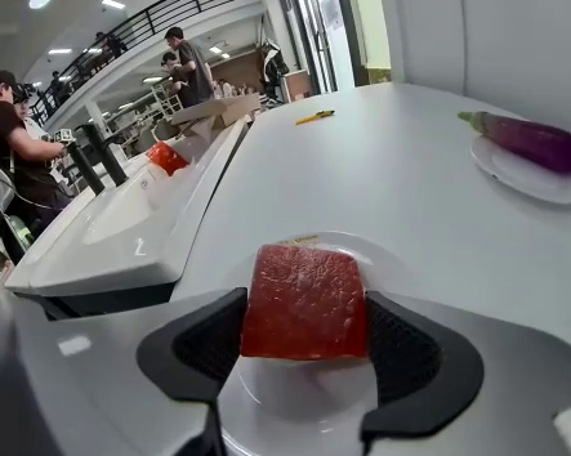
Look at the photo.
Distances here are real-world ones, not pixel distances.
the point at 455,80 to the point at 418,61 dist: 184 mm
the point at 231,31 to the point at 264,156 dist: 4878 mm
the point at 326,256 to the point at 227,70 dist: 4807 mm
